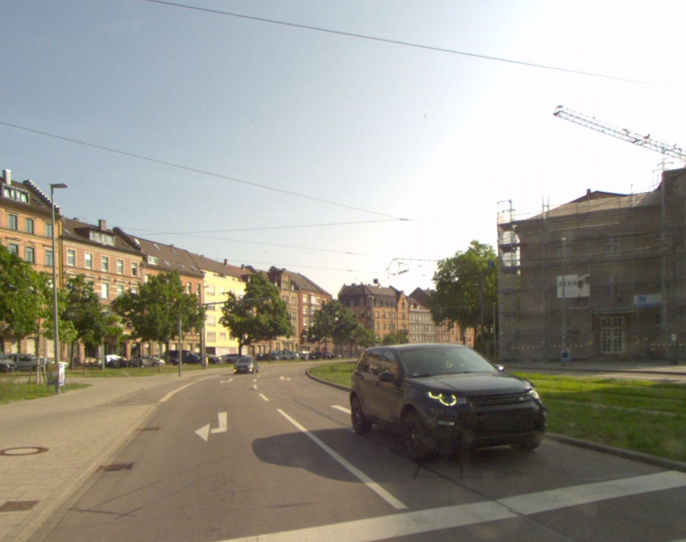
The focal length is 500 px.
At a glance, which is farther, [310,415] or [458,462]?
[310,415]

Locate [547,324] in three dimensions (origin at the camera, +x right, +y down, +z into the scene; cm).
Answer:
(1810, 494, 4500)

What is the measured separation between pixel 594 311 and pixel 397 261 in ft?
67.2

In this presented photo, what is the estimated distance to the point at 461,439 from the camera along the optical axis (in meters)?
6.03

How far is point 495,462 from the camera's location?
700 cm

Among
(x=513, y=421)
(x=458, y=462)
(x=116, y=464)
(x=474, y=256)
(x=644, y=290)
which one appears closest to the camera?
(x=513, y=421)

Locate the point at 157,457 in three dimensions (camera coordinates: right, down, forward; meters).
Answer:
(-3.18, 3.17, 7.95)

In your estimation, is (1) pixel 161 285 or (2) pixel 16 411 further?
(1) pixel 161 285

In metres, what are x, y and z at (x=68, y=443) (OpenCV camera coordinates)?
(-5.26, 3.29, 8.86)

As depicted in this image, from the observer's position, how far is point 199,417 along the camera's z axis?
13311 millimetres

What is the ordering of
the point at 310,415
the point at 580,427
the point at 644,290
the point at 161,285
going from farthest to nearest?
the point at 161,285, the point at 644,290, the point at 310,415, the point at 580,427

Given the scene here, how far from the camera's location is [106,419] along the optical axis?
1235cm

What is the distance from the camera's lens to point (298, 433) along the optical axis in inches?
399

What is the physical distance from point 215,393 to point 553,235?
34082 mm

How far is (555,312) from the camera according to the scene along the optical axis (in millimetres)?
43459

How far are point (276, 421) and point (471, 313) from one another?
196ft

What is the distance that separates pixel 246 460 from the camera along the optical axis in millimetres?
7611

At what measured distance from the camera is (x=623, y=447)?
7228 millimetres

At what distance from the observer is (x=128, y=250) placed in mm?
69861

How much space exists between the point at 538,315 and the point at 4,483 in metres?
45.1

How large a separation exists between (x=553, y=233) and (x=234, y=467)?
44.2 metres

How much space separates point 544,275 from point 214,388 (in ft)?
104

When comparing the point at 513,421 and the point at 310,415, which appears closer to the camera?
the point at 513,421
